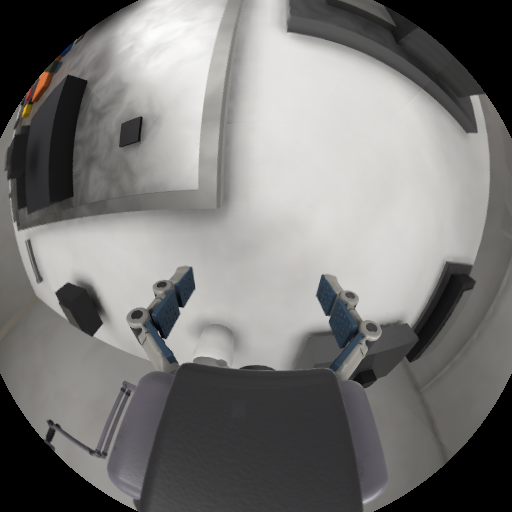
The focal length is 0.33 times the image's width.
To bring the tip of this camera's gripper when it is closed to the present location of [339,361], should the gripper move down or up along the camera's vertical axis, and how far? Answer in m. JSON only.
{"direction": "down", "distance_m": 0.026}

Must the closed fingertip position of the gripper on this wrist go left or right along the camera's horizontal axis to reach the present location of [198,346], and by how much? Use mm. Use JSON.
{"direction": "left", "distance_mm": 95}

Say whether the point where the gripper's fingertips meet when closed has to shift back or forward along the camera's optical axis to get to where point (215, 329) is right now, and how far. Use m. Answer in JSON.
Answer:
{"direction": "forward", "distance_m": 0.137}

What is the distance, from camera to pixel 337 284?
11.9cm

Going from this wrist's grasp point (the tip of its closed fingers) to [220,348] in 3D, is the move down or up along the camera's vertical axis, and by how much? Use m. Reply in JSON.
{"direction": "down", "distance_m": 0.126}

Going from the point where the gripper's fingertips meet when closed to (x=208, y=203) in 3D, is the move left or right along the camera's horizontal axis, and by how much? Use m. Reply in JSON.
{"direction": "left", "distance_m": 0.050}

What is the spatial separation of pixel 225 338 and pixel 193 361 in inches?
2.82

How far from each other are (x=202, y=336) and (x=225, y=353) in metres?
0.054

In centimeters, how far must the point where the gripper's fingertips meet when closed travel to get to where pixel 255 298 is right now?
13.2

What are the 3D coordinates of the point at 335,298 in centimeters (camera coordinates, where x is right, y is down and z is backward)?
(5.7, 3.0, -11.0)

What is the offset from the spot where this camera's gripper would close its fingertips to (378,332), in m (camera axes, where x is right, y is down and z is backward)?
(0.068, 0.021, 0.068)

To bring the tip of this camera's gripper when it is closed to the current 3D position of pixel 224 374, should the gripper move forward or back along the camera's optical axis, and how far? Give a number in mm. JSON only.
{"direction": "back", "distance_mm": 114}

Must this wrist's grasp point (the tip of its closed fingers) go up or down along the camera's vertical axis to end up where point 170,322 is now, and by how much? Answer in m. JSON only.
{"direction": "down", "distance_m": 0.021}

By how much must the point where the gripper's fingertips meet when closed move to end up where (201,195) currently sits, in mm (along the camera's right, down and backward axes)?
(-57, -84, -24)

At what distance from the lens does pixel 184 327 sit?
0.300 m

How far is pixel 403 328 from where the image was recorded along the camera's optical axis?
0.875ft

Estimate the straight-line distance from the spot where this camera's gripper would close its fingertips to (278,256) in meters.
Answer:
0.100

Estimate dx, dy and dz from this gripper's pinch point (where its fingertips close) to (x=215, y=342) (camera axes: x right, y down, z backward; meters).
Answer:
(-0.066, 0.119, -0.108)

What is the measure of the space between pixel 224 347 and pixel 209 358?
6.6 cm

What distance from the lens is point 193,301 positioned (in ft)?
0.885
